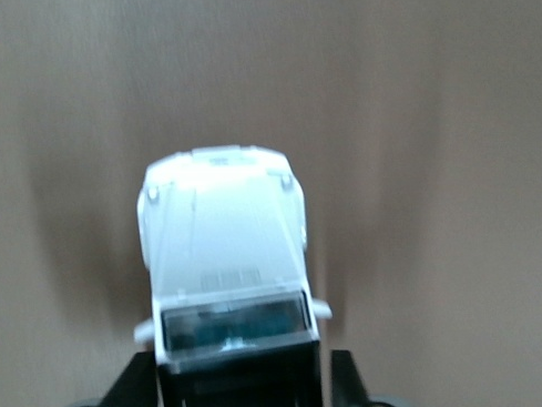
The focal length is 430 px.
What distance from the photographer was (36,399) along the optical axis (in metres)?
0.154

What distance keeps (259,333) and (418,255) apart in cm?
8.1

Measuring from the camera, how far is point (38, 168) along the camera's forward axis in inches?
5.63

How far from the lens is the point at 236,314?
0.399ft

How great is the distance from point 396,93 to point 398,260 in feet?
0.210

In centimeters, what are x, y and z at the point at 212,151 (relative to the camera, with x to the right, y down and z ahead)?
(-2.0, -1.8, 15.1)

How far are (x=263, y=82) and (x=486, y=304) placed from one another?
0.423ft

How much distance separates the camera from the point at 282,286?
127 mm

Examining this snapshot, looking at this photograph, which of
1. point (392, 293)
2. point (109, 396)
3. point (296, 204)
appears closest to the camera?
point (109, 396)

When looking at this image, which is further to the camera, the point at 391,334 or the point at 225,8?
the point at 391,334

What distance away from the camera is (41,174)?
5.66 inches

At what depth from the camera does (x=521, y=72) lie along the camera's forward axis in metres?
0.166

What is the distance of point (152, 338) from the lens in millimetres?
154

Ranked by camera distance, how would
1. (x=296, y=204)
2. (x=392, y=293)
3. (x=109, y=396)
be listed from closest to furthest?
(x=109, y=396) < (x=296, y=204) < (x=392, y=293)

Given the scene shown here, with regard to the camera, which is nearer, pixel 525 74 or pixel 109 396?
pixel 109 396

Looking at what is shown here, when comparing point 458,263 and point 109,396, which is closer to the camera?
point 109,396

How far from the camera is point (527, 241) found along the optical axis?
17.8 cm

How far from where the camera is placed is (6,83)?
138mm

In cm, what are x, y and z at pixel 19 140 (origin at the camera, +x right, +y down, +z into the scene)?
(-8.3, -2.1, 14.1)

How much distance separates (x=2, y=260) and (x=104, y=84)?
0.069 meters

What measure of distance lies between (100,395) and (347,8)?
0.549ft

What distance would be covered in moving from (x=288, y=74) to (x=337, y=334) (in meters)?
0.101

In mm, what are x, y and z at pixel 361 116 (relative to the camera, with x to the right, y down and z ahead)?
(34, -32, 159)
